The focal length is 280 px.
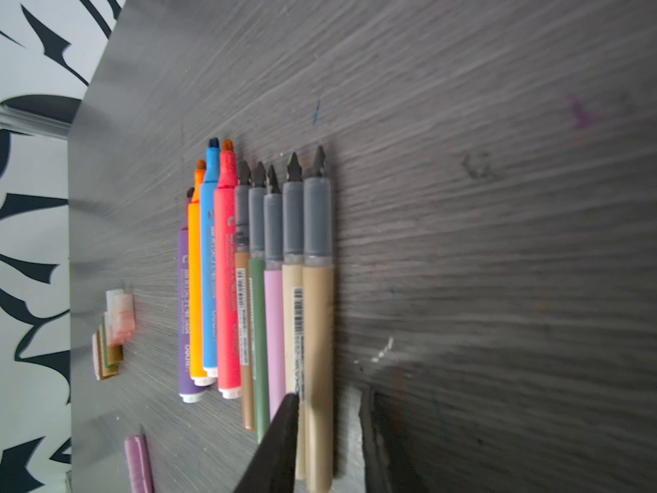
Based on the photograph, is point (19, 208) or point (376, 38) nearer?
point (376, 38)

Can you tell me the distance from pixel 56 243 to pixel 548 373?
0.892m

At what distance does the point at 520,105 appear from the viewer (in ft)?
0.226

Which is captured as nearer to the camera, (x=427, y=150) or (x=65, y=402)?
(x=427, y=150)

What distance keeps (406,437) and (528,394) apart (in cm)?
3.9

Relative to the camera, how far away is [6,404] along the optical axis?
22.76 inches

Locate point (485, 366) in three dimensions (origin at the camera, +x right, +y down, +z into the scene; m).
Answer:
(0.042, 0.030, 0.073)

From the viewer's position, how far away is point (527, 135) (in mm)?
68

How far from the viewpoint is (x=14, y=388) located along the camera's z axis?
0.587 m

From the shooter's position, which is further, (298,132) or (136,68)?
(136,68)

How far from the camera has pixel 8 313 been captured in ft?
1.928

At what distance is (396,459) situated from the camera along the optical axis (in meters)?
0.065

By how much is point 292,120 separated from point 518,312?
110 mm

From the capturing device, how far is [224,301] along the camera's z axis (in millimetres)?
137

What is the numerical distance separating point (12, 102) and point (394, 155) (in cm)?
84.2

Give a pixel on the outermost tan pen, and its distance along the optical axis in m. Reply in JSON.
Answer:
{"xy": [318, 319], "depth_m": 0.102}

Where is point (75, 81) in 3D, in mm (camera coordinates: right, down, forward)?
(-457, -280, 508)

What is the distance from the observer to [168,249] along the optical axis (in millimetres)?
224
